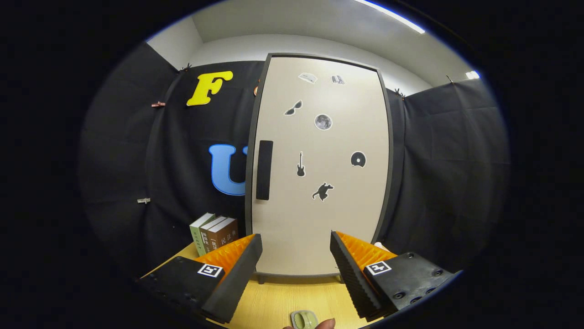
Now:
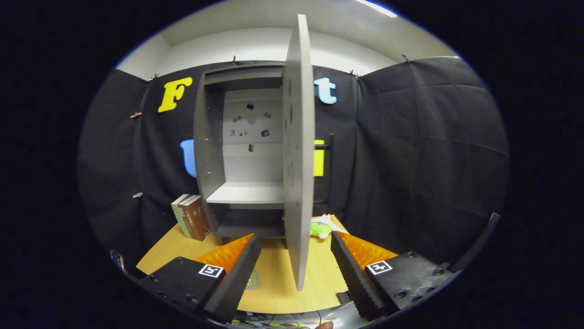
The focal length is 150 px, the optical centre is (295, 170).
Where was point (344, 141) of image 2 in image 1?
[393, 166]
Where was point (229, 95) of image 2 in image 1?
hidden
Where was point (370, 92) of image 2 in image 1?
[418, 114]
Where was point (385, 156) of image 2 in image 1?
[433, 181]
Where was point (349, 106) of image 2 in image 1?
[398, 128]
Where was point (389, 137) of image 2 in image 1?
[438, 161]
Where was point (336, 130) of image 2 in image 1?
hidden
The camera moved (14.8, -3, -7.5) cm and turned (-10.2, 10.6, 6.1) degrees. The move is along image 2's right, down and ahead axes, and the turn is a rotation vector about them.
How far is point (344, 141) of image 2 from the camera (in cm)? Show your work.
Match in image 1: (393, 166)
Lens distortion: too large to triangulate
Depth by eye ≈ 107.1 cm
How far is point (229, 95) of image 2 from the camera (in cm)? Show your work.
Match in image 1: hidden, so can't triangulate
Depth by eye ≈ 71.0 cm
